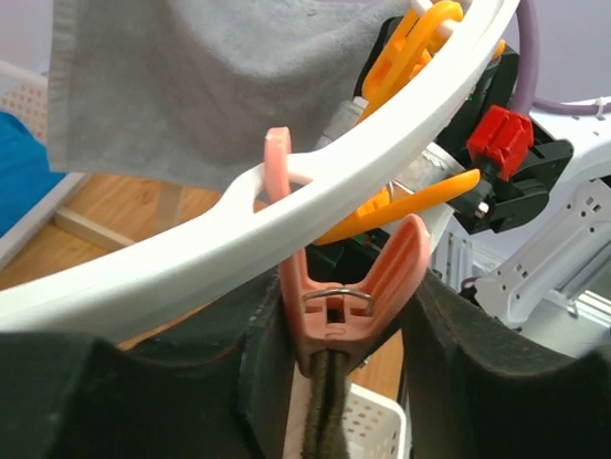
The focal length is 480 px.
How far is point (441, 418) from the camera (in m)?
0.077
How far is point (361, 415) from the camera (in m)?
0.505
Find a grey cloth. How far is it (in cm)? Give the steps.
Pixel: (189, 69)
Endpoints: (48, 83), (350, 97)
Apparent size = √((350 - 48)² + (97 - 83)²) = 302 px
Physical size ≈ 24.5 cm
Distance = focal length × physical size / apparent size = 480 × 24.5 / 302 = 38.9 cm
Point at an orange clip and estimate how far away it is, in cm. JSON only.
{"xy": [338, 314], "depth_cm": 11.5}
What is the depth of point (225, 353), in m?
0.066
